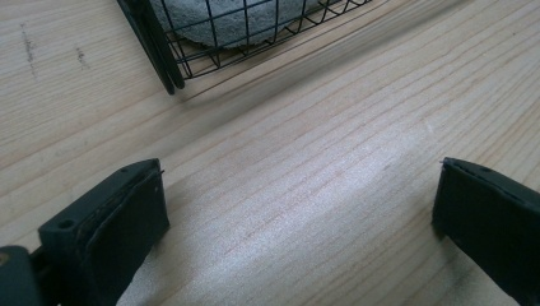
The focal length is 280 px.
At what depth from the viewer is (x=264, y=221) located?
97 millimetres

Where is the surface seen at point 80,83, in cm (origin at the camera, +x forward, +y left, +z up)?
(12.5, 8.7, 3.2)

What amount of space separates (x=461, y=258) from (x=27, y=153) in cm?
16.4

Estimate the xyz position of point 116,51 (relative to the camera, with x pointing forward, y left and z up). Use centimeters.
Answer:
(13.4, 7.5, 5.0)

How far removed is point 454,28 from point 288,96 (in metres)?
0.096

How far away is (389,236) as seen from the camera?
3.68 inches

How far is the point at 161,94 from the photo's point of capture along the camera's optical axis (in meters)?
0.122

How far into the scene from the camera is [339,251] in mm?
91

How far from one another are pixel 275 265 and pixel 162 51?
8.2 cm

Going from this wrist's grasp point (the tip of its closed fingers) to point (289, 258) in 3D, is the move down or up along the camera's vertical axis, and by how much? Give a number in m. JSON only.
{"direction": "down", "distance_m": 0.027}

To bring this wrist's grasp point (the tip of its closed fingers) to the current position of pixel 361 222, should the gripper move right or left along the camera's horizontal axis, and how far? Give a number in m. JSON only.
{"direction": "right", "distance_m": 0.022}

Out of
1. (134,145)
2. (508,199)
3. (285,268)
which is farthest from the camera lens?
(134,145)

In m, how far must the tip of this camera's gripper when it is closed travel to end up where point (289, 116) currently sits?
0.023

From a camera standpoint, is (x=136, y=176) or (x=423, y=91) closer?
(x=136, y=176)

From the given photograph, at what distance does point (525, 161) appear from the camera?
10.6 centimetres

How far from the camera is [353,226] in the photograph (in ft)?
0.312

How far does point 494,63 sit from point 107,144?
17.6 centimetres

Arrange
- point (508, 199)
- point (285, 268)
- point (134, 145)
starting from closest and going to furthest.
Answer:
point (508, 199) < point (285, 268) < point (134, 145)

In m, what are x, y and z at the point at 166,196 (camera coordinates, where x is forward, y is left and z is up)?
(0.100, 0.038, -0.016)

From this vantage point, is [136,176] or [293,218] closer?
[136,176]

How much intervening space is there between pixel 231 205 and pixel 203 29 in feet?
0.246

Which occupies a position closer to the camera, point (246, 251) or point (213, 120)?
point (246, 251)

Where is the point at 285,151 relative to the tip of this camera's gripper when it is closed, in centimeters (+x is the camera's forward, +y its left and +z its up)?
(-0.5, 0.3, 0.8)

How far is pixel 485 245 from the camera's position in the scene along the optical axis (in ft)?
0.232

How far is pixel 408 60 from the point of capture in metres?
0.130

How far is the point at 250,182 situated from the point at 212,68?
6.0 centimetres

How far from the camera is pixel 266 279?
0.088m
